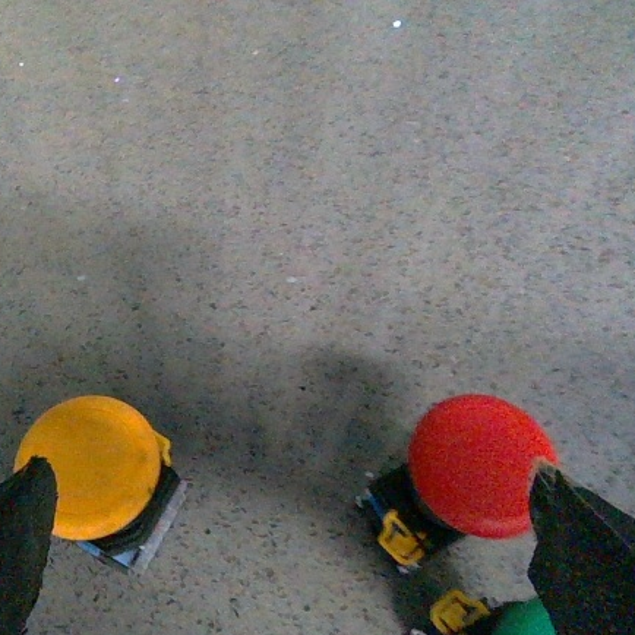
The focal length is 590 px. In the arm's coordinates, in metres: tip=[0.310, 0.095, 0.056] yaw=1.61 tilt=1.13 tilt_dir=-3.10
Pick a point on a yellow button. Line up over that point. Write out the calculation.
Yellow button: pixel (95, 468)
Going straight down, the gripper lands at: (253, 619)
Gap right in the image ≈ -0.044 m
Gap up in the image ≈ 0.021 m
Image right, in the arm's axes = (cos(yaw), sin(yaw)) = (cos(1.61), sin(1.61)) = (-0.039, 0.999)
Image up, in the arm's axes = (-sin(yaw), cos(yaw)) = (-0.999, -0.039)
Move = gap right · image right + gap up · image up = -0.044 · (-0.039, 0.999) + 0.021 · (-0.999, -0.039) = (-0.019, -0.045) m
Goal = tip + move = (0.310, 0.095) + (-0.019, -0.045) = (0.291, 0.050) m
Length of the move = √((-0.019)² + (-0.045)²) = 0.049 m
Lined up already (within 0.02 m)? 0.049 ≥ 0.02, so no
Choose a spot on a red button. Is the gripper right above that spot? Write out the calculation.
Red button: pixel (477, 464)
Going straight down, the gripper lands at: (253, 619)
Gap right in the image ≈ 0.052 m
Gap up in the image ≈ 0.022 m
Image right, in the arm's axes = (cos(yaw), sin(yaw)) = (cos(1.61), sin(1.61)) = (-0.039, 0.999)
Image up, in the arm's axes = (-sin(yaw), cos(yaw)) = (-0.999, -0.039)
Move = gap right · image right + gap up · image up = 0.052 · (-0.039, 0.999) + 0.022 · (-0.999, -0.039) = (-0.024, 0.051) m
Goal = tip + move = (0.310, 0.095) + (-0.024, 0.051) = (0.286, 0.146) m
Length of the move = √((-0.024)² + 0.051²) = 0.056 m
Lined up (within 0.02 m)? 0.056 ≥ 0.02, so no
